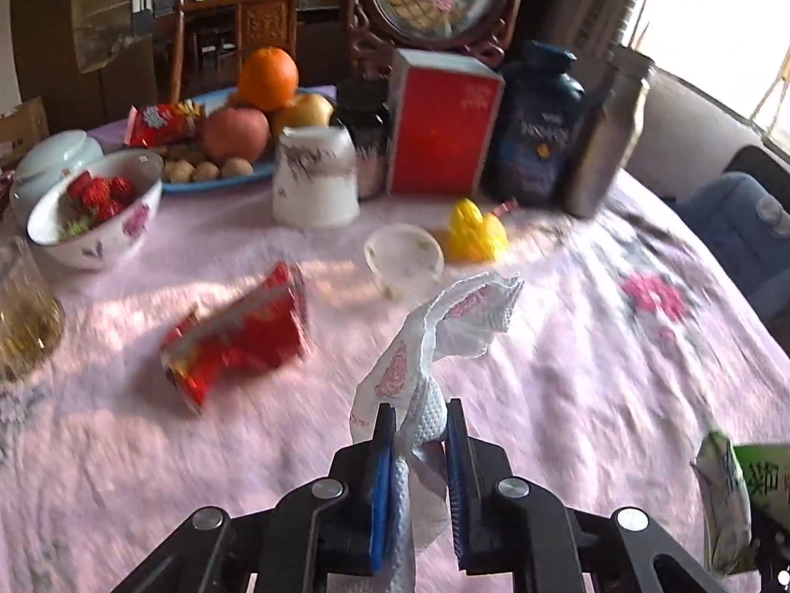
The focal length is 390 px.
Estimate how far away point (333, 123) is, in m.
0.323
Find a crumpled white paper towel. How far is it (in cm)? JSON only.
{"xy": [420, 347], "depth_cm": 13.1}
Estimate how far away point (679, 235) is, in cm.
41.8
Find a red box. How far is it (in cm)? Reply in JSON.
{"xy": [442, 126], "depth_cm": 33.9}
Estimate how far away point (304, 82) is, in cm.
106.1
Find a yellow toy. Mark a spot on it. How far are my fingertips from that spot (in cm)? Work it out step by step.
Where the fingertips would meet: at (421, 417), depth ~ 13.1 cm
Yellow toy: at (475, 231), depth ~ 31.9 cm
Forward = object depth - fingertip depth = 31.9 - 13.1 = 18.8 cm
Right of the fingertips ~ 4.5 cm
Down from the fingertips ~ -10.6 cm
Straight-line distance = sqrt(forward**2 + right**2 + down**2) = sqrt(18.8**2 + 4.5**2 + (-10.6)**2) = 22.0 cm
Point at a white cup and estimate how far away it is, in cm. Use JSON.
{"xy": [313, 178], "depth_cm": 30.1}
